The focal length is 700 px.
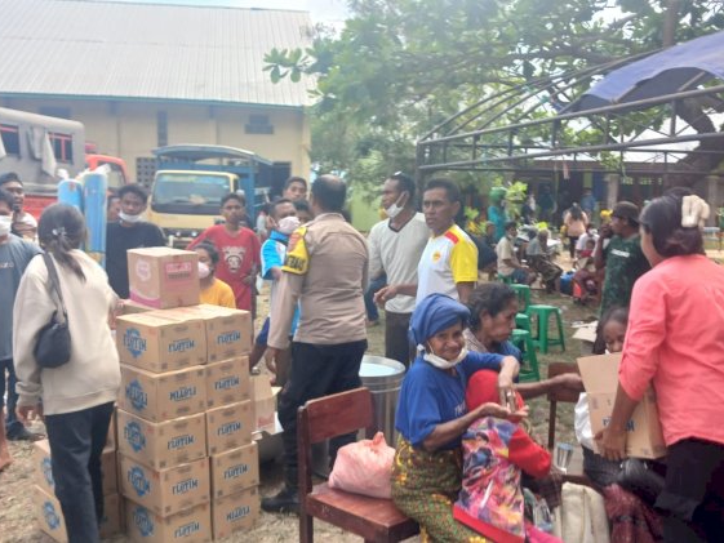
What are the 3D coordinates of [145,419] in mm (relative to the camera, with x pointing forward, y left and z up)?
(3544, 1092, -747)

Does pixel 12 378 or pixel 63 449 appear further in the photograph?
pixel 12 378

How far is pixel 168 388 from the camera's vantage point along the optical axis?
3.50 metres

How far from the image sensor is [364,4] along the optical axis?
889 centimetres

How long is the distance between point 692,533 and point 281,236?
3768 mm

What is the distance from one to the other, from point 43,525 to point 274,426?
1416 mm

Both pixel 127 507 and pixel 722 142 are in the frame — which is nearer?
pixel 127 507

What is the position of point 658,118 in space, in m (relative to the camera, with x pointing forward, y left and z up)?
(7.89, -3.33, 1.72)

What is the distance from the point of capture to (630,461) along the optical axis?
3.06m

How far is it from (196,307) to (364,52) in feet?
15.2

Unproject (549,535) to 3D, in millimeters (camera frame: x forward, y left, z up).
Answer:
(2576, -685, -969)

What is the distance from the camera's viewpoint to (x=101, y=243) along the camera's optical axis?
8.65 meters

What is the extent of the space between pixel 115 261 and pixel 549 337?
5.76 metres

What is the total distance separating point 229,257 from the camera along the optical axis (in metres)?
5.88

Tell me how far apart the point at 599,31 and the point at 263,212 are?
5955mm

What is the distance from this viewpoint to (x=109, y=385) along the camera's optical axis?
328cm

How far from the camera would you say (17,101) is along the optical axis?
21.3 m

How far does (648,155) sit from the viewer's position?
10.4m

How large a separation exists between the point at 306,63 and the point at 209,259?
13.4ft

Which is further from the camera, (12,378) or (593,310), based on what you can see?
(593,310)

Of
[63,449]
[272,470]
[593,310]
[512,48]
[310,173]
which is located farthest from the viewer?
[310,173]

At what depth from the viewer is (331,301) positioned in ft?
12.9

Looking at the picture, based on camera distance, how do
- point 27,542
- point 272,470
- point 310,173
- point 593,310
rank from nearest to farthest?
point 27,542
point 272,470
point 593,310
point 310,173
